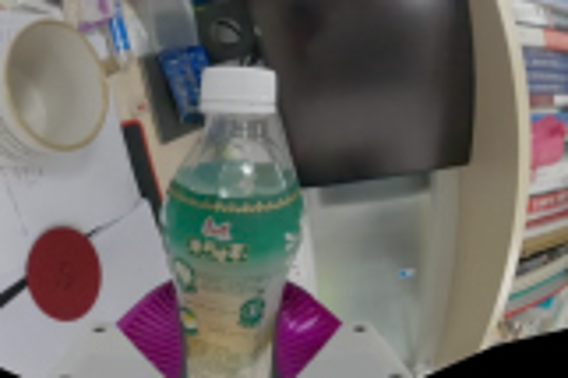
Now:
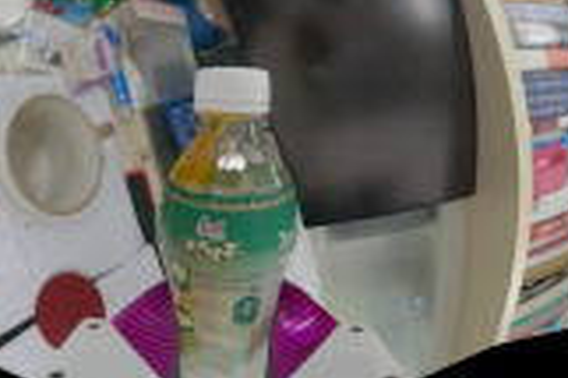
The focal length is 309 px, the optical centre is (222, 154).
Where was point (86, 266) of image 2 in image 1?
[81, 220]
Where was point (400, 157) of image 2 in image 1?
[399, 118]
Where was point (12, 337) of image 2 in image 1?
[1, 304]
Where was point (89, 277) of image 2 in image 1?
[85, 232]
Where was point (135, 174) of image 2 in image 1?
[132, 125]
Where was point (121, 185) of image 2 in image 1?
[117, 134]
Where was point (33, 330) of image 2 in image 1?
[24, 295]
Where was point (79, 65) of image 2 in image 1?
[79, 5]
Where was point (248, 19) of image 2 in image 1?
out of view
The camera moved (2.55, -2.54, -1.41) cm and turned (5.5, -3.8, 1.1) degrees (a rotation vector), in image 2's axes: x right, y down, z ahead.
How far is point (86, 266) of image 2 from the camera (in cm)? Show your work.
Same point in image 1: (81, 220)
Lens distortion: too large to triangulate
Estimated depth ≈ 28.2 cm
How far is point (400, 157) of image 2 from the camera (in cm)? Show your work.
Same point in image 1: (399, 118)
Lens distortion: too large to triangulate
Estimated depth ≈ 40.8 cm
